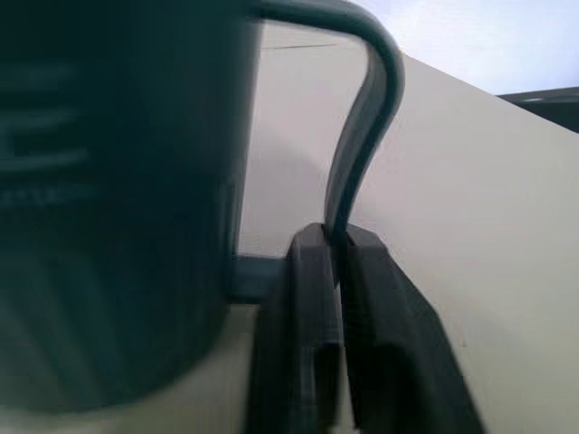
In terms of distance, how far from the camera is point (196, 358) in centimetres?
8.9

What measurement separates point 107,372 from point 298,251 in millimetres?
50

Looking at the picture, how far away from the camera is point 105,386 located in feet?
0.26

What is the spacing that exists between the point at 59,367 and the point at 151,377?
19 millimetres

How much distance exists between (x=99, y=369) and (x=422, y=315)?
6.8cm

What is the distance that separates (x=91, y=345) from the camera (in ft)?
0.24

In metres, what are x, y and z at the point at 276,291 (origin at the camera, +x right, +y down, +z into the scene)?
(-0.002, 0.014, 0.068)

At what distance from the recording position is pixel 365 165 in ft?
0.24

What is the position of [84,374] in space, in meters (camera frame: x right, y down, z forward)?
(-0.044, 0.034, 0.076)

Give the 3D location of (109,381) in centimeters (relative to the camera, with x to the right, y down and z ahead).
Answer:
(-4.0, 3.7, 7.9)

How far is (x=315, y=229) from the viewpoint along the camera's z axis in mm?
83

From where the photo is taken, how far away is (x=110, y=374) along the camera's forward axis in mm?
78

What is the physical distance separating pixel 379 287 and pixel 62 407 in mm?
76

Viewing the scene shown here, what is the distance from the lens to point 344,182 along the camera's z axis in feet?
0.25

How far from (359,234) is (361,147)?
2.0 cm

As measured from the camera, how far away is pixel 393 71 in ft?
0.20

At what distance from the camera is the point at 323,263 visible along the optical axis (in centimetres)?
7.1

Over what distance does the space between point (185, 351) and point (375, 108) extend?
6.9cm
